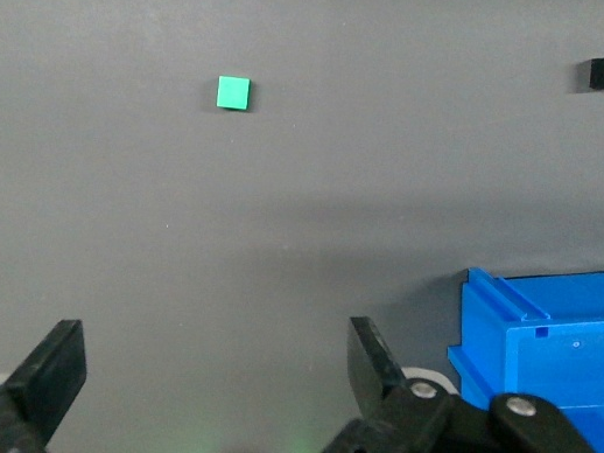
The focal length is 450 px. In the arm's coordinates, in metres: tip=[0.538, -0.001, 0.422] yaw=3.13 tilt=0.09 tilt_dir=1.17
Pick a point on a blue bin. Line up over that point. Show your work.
Blue bin: at (539, 335)
Going straight down, the gripper lands at: (249, 168)
Offset right in the picture ≈ 0.299 m
Offset up in the picture ≈ -0.158 m
Picture right, in the arm's axes = (cos(yaw), sin(yaw)) = (cos(3.13), sin(3.13)) = (-1.000, 0.012)
Picture up, in the arm's axes = (-sin(yaw), cos(yaw)) = (-0.012, -1.000)
Move = offset right × picture right + offset up × picture up = 0.299 × (-1.000, 0.012) + (-0.158) × (-0.012, -1.000) = (-0.297, 0.162) m
Target = tip + move = (0.538, -0.001) + (-0.297, 0.162) = (0.241, 0.161) m
Length of the move = √((-0.297)² + 0.162²) = 0.338 m
Lined up before moving (within 0.02 m)? 0.338 ≥ 0.02, so no
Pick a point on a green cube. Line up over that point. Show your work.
Green cube: at (233, 91)
Going straight down, the gripper lands at: (249, 168)
Offset right in the picture ≈ -0.015 m
Offset up in the picture ≈ 0.097 m
Picture right, in the arm's axes = (cos(yaw), sin(yaw)) = (cos(3.13), sin(3.13)) = (-1.000, 0.012)
Picture up, in the arm's axes = (-sin(yaw), cos(yaw)) = (-0.012, -1.000)
Move = offset right × picture right + offset up × picture up = -0.015 × (-1.000, 0.012) + 0.097 × (-0.012, -1.000) = (0.014, -0.097) m
Target = tip + move = (0.538, -0.001) + (0.014, -0.097) = (0.552, -0.098) m
Length of the move = √(0.014² + (-0.097)²) = 0.098 m
Lined up before moving (within 0.02 m)? 0.098 ≥ 0.02, so no
